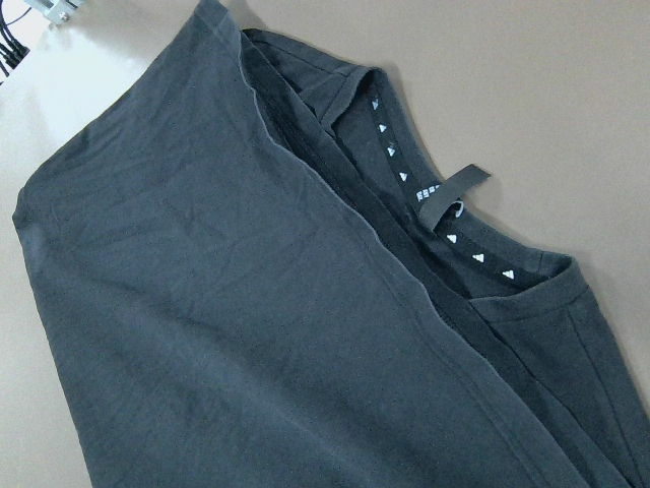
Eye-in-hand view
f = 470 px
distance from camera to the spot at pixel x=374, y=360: 29.0 centimetres
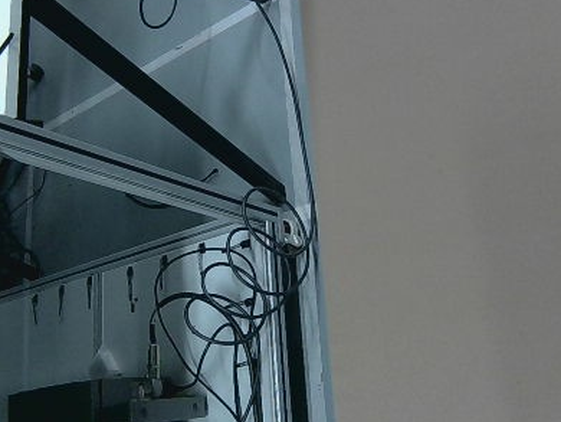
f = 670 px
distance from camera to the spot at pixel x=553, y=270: 38.2 centimetres
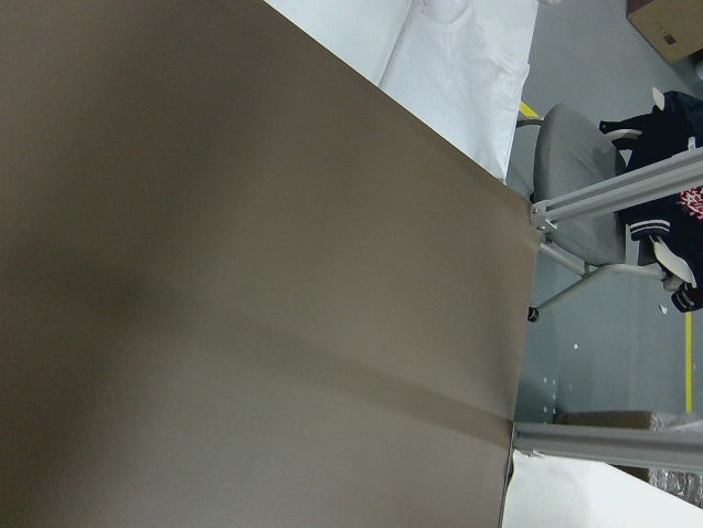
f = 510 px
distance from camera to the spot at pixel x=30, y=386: 35.4 centimetres
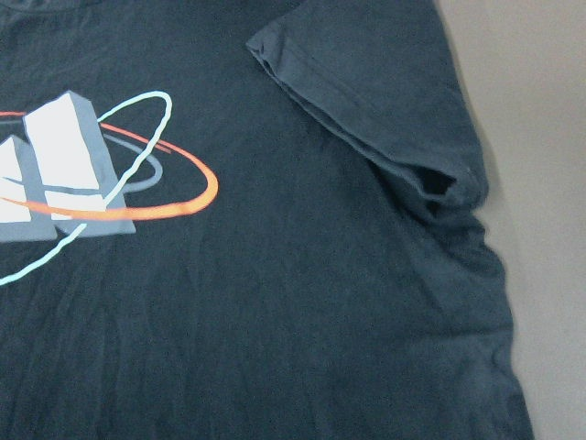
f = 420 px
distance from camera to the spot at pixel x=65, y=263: 24.8 centimetres
